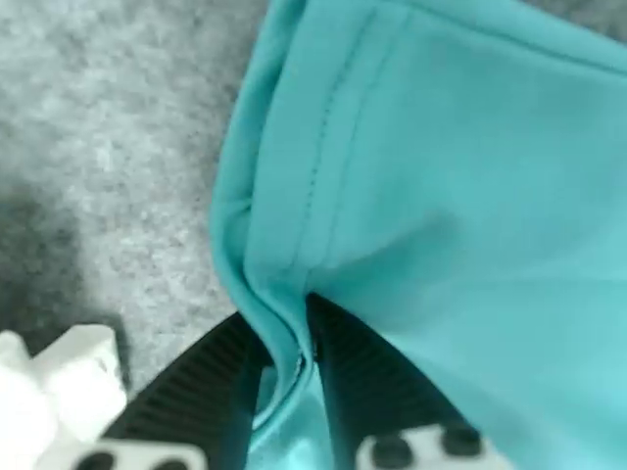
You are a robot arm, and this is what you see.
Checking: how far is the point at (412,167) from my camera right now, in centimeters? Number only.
8.8
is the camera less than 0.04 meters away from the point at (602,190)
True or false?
False
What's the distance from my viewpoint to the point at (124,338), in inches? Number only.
4.6
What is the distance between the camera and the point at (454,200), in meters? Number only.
0.091
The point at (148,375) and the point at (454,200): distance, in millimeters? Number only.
95
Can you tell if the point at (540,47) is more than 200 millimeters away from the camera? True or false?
False
